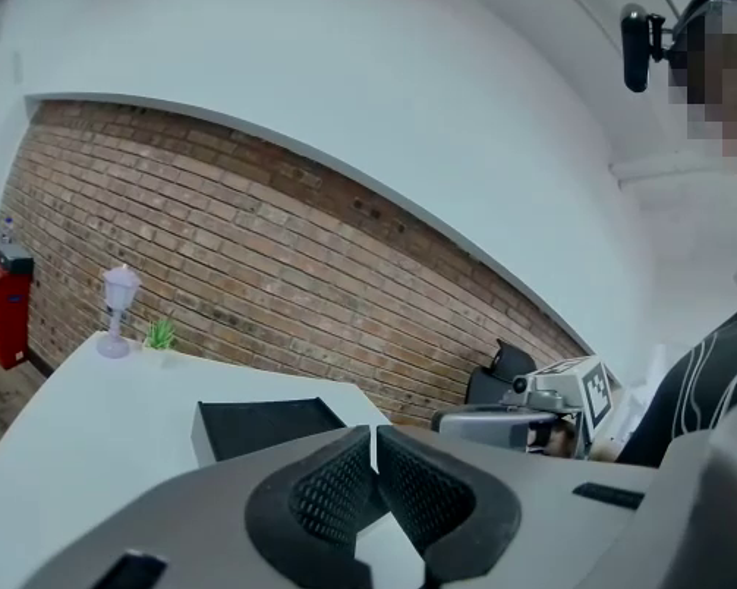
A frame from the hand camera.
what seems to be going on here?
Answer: someone at the right seems to be working with another handheld gripper device at the table, though the exact task isn't clear.
Which one is more in the foreground, the spot at (544, 217) or the box near (264, 427)?
Answer: Closer: the box near (264, 427)
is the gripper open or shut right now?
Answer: nearly closed, with a small gap
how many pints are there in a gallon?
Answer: there are 8 pints in a gallon.
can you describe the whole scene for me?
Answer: a gripper with black textured fingers is over a white table that has a dark box or tray, a pale lantern-style lamp and a small green plant on it. behind the table is a brick wall with white wall above it, and there's something red off to the left. on the right, a person in a dark top with pale lines is next to another device with a black and white marker on it.
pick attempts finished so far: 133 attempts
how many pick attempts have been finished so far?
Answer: 133 pick attempts have been finished so far.
